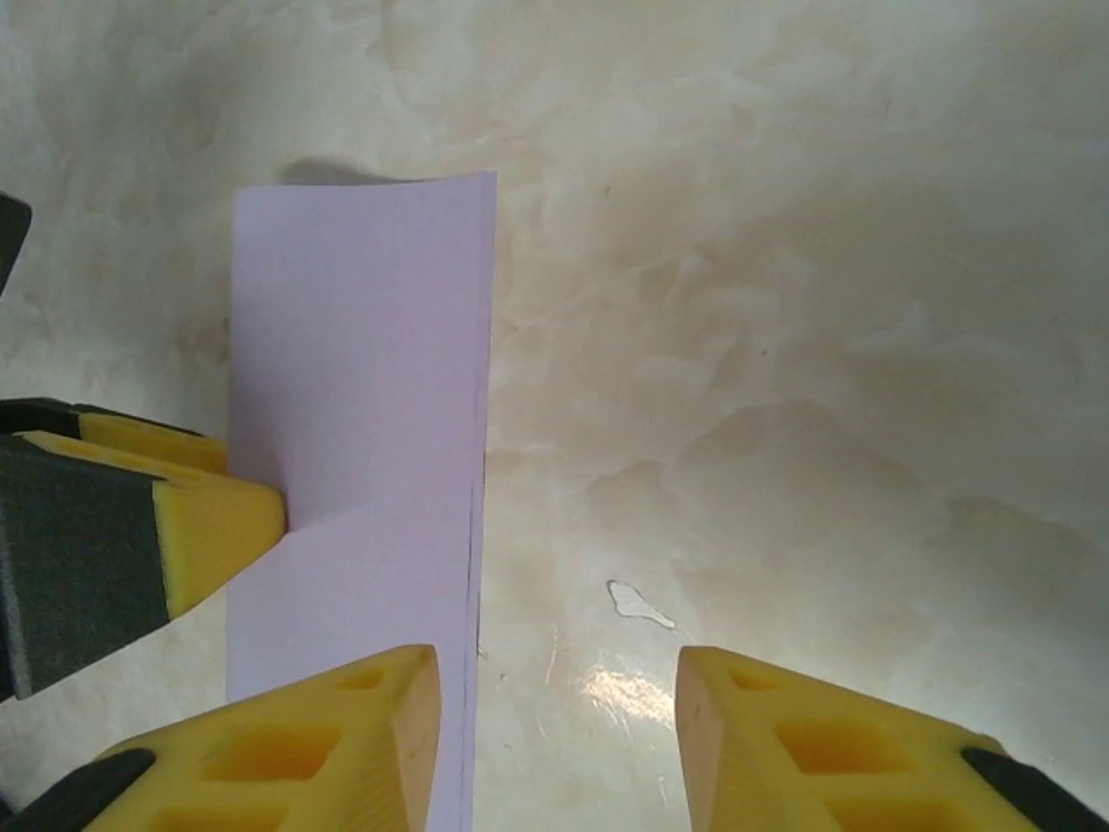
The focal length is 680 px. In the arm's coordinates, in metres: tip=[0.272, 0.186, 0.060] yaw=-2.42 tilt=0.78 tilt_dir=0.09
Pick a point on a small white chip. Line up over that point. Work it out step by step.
Small white chip: at (640, 604)
Spot straight below the gripper: (718, 599)
Gap right in the image ≈ -0.017 m
Gap up in the image ≈ -0.005 m
Image right, in the arm's axes = (cos(yaw), sin(yaw)) = (cos(-2.42), sin(-2.42)) = (-0.751, -0.661)
Image up, in the arm's axes = (-sin(yaw), cos(yaw)) = (0.661, -0.751)
Move = gap right × image right + gap up × image up = -0.017 × (-0.751, -0.661) + (-0.005) × (0.661, -0.751) = (0.009, 0.015) m
Target = tip + move = (0.272, 0.186) + (0.009, 0.015) = (0.281, 0.201) m
Length of the move = √(0.009² + 0.015²) = 0.017 m
Lined up to begin with (within 0.02 m)? 0.017 < 0.02, so yes
